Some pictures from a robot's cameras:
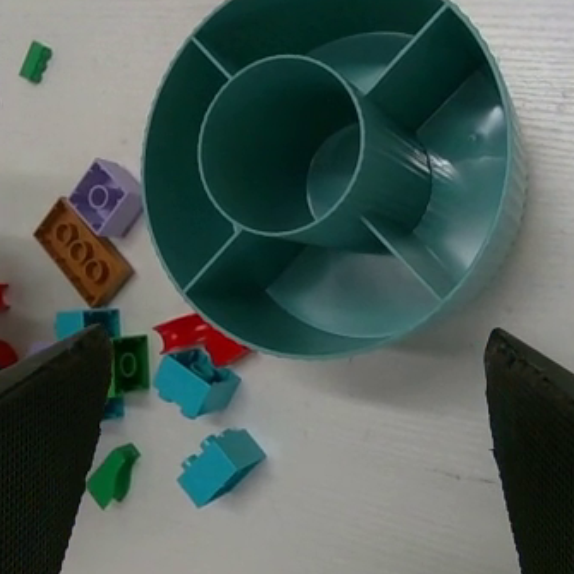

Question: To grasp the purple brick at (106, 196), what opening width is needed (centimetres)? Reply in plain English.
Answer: That'd be about 4 cm.

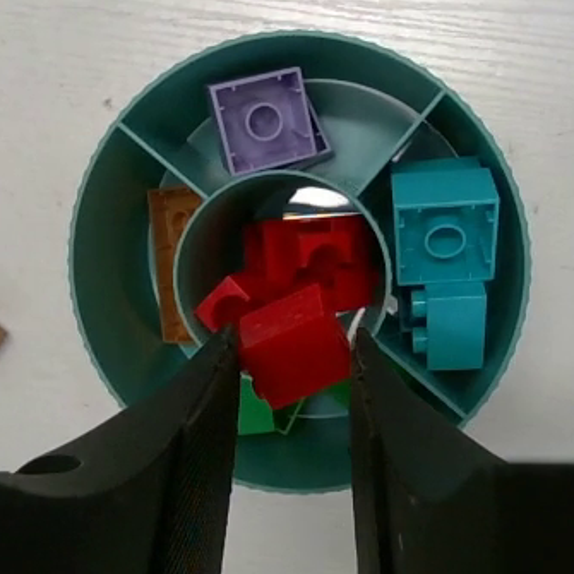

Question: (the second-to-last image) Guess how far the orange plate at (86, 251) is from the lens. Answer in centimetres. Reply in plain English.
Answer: I'd estimate 39 cm.

